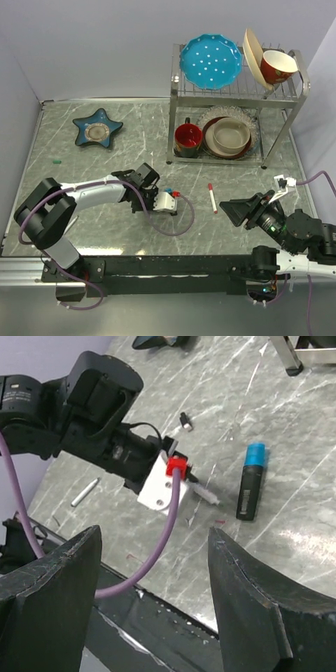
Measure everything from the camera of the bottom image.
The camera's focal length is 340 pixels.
So how far away from us is the thin grey stick at (84, 492) in this picture?
Somewhere near 69 cm.
So how far away from us is the spot at pixel (307, 582) in this picture?
Somewhere near 37 cm.
So how far away from us is the spot at pixel (119, 381) in this picture?
Somewhere near 33 cm.
So how far away from us is the spot at pixel (99, 490) in this picture?
Somewhere near 67 cm.
So how far away from us is the spot at pixel (197, 658) in this picture?
Somewhere near 41 cm.
